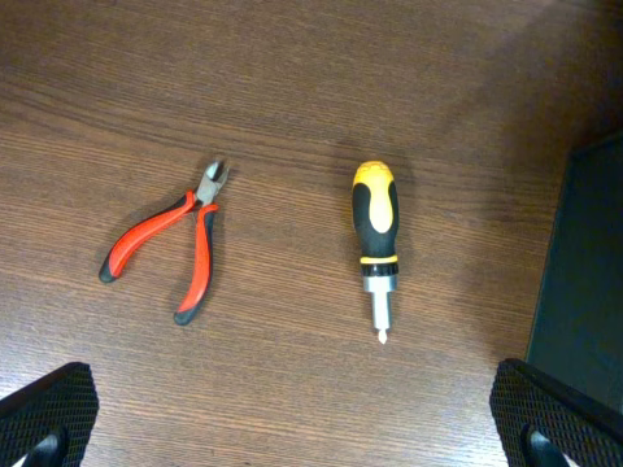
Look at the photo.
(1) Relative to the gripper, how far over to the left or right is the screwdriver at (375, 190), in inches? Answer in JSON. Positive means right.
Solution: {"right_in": 2.0}
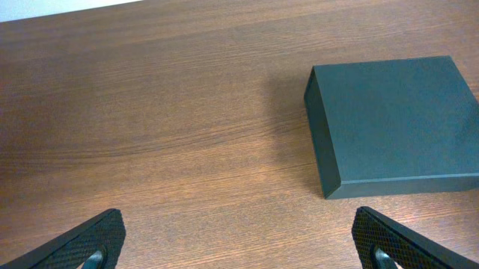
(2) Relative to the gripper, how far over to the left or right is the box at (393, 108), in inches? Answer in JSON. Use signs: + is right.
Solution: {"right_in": 8.1}
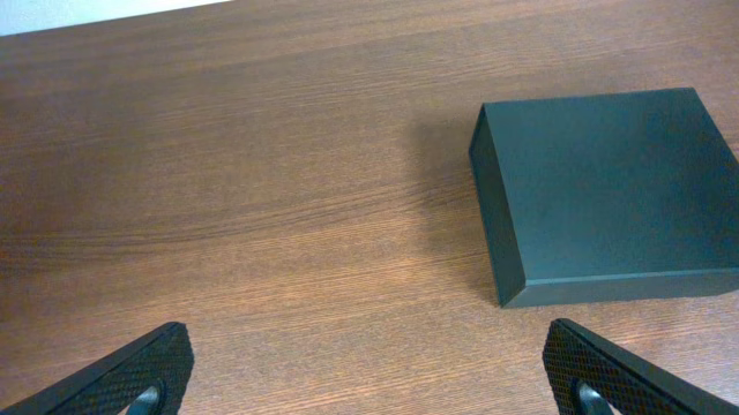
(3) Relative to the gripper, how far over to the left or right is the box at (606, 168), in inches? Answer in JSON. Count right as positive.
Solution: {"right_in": 8.1}
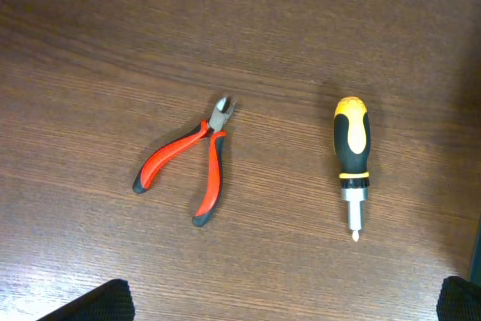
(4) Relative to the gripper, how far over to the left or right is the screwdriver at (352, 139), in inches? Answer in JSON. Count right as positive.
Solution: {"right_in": 2.0}
